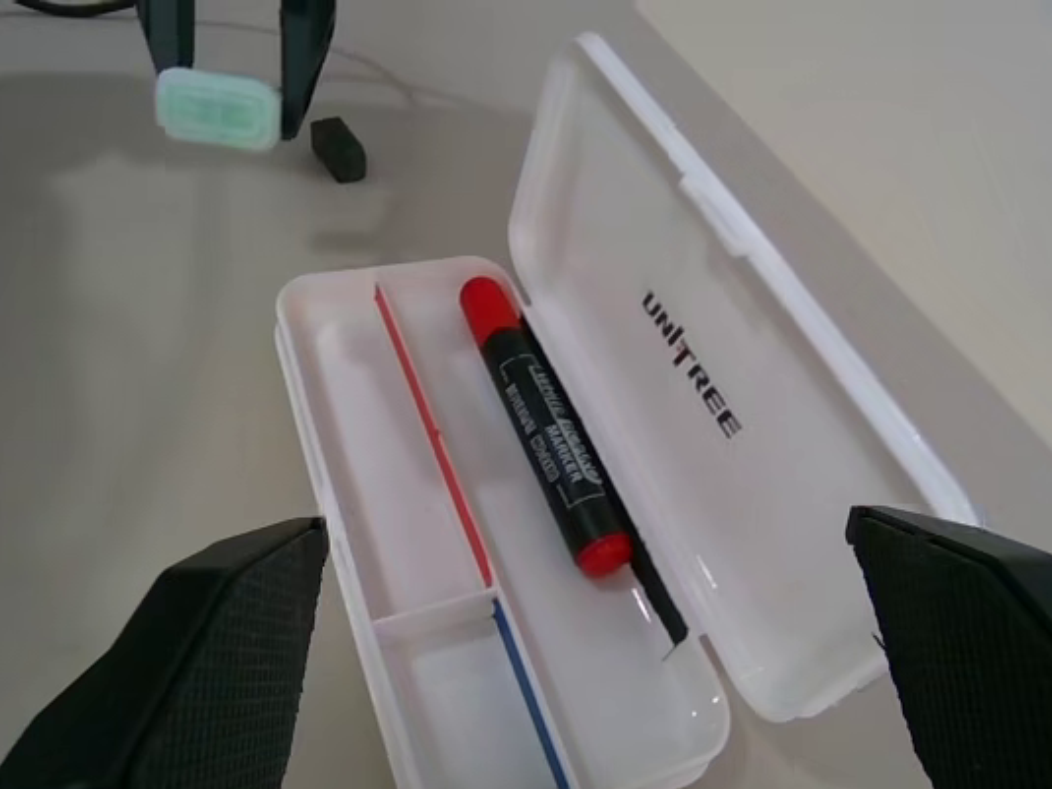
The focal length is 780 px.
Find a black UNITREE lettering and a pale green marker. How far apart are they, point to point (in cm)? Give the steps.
Black UNITREE lettering: at (671, 329), depth: about 22.2 cm
Pale green marker: at (203, 107), depth: about 22.5 cm
Gap in the image plane: about 15.0 cm
Depth gap = 22.5 - 22.2 = 0.3 cm
Straight-line distance = sqrt(gap in the image plane^2 + depth gap^2) = sqrt(15.0^2 + 0.3^2) = 15.0 cm
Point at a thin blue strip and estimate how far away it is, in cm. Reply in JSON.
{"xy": [500, 620], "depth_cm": 22.4}
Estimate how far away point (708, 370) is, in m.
0.21
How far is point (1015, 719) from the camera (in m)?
0.07
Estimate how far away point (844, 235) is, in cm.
38.4
